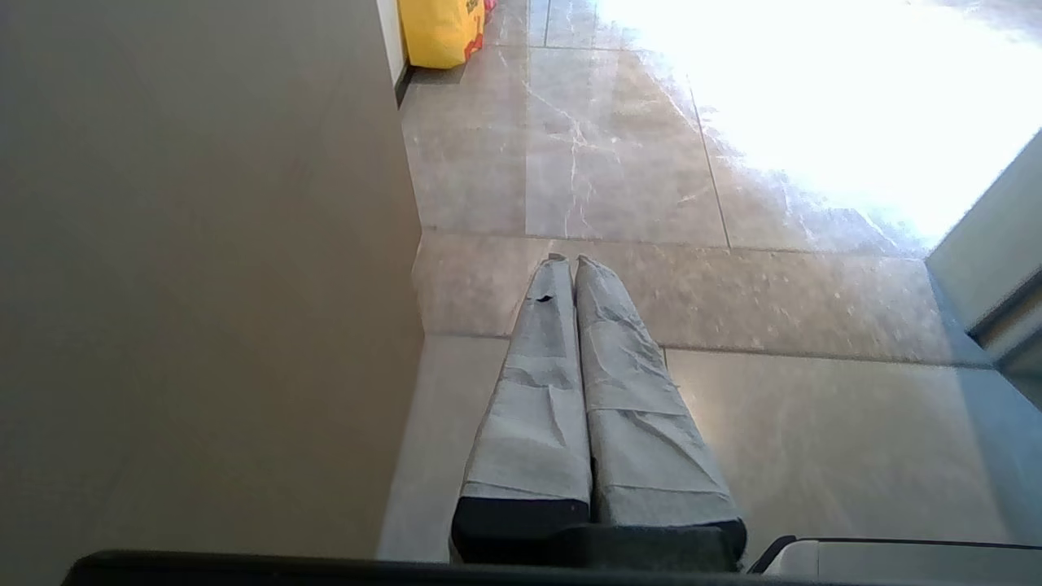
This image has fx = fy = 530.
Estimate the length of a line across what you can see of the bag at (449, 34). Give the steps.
Physical span ≈ 22.4 cm
Endpoints: (404, 34), (483, 34)
Span in the image = 483 - 404 = 79 px
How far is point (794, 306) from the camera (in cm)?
94.5
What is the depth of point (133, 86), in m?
0.26
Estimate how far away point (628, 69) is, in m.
1.49
